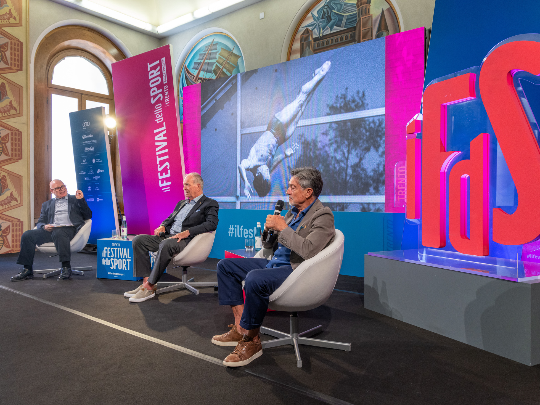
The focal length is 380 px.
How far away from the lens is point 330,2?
649 cm

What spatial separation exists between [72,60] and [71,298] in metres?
6.26

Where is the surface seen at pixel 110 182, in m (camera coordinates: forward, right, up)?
(5.97, -2.44, 0.31)

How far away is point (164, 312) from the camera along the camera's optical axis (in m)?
3.30

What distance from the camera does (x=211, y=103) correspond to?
7.05 metres

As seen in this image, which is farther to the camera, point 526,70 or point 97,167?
point 97,167

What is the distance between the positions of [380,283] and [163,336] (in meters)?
1.79

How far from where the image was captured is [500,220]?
2418mm

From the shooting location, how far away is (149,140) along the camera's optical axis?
16.8 ft

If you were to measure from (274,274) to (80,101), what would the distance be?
763 cm

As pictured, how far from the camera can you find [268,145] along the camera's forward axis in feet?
20.4

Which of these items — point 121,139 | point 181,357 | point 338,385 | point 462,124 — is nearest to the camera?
point 338,385

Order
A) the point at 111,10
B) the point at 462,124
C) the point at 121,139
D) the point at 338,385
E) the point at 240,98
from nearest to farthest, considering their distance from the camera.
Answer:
the point at 338,385, the point at 462,124, the point at 121,139, the point at 240,98, the point at 111,10

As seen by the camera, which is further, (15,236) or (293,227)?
(15,236)

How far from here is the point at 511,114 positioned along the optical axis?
2369 millimetres

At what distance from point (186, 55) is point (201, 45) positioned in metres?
0.54

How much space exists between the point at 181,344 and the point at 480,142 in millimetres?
2406

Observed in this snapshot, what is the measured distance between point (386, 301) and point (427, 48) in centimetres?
324

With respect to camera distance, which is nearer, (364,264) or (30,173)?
(364,264)

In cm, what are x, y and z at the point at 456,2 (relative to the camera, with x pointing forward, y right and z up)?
(369, 182, 195)

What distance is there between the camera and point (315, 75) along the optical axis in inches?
222

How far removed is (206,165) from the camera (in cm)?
705

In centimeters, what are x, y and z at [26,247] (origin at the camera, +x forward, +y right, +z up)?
(462, -288, -54)
